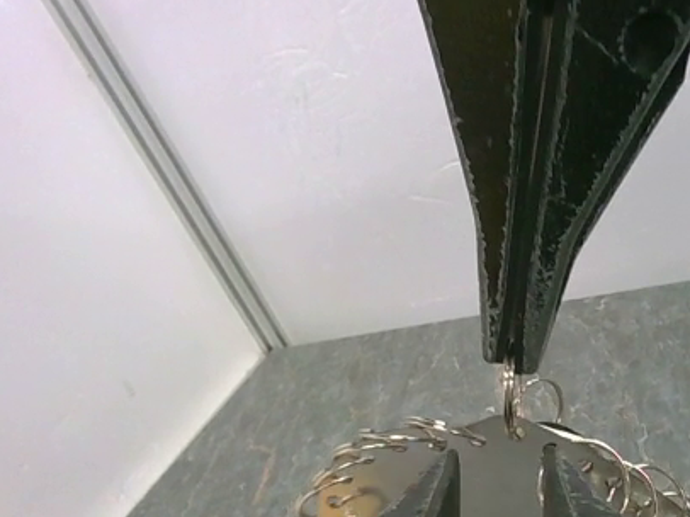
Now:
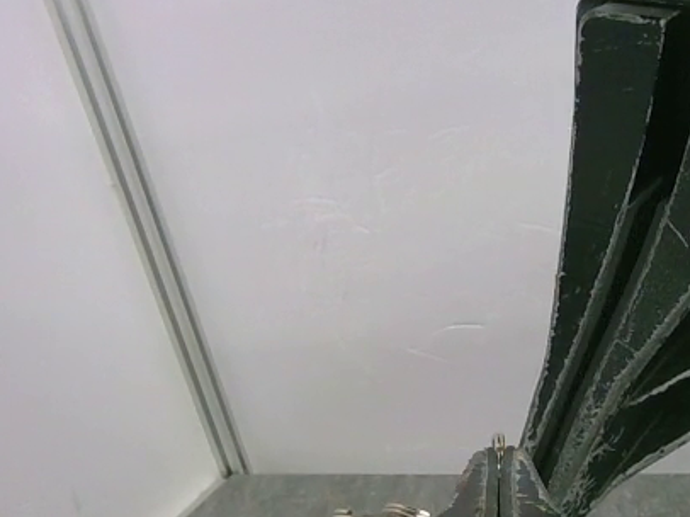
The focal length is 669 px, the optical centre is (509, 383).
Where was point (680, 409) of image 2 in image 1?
moved
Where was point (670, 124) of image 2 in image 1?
moved
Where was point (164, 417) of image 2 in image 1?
[194, 302]
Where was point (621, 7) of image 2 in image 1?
moved
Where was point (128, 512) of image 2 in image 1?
[179, 393]
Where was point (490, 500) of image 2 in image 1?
on the gripper
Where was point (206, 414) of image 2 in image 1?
[235, 295]
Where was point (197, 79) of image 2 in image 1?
out of view
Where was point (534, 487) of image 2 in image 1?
on the gripper
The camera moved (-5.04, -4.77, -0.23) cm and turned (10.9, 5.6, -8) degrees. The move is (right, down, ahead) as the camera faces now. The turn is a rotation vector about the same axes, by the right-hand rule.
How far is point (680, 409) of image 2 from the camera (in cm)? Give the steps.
In image 1: it moved, so can't triangulate
Depth: about 18.8 cm
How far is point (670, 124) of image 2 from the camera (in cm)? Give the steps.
In image 1: it moved, so can't triangulate
Depth: about 14.8 cm
